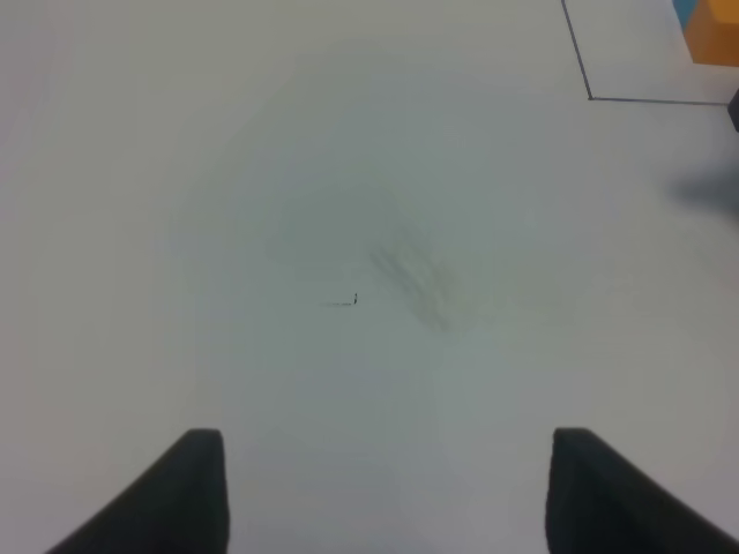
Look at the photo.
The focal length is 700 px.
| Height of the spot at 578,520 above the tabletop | 0.23 m. |
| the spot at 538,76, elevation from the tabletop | 0.00 m. |
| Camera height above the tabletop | 0.33 m. |
